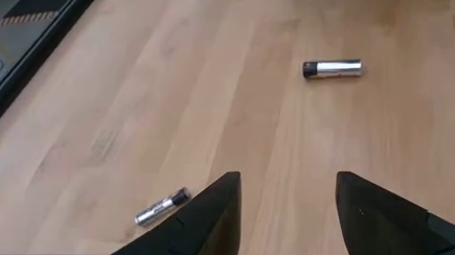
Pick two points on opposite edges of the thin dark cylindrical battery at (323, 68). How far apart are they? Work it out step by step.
Real size ≈ 4.9 cm
Endpoints: (302, 70), (362, 66)
Size in pixels = sqrt((362 - 302)^2 + (70 - 66)^2) = 60 px
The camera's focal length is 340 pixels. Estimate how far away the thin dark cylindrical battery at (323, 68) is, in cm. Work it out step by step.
Distance from the camera = focal length * real size / size in pixels = 340 * 4.9 / 60 = 27.8 cm
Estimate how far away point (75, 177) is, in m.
0.31
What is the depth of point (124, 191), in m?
0.28
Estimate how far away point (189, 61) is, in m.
0.36
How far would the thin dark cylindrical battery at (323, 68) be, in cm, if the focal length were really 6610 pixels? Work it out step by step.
Distance from the camera = focal length * real size / size in pixels = 6610 * 4.9 / 60 = 539.8 cm
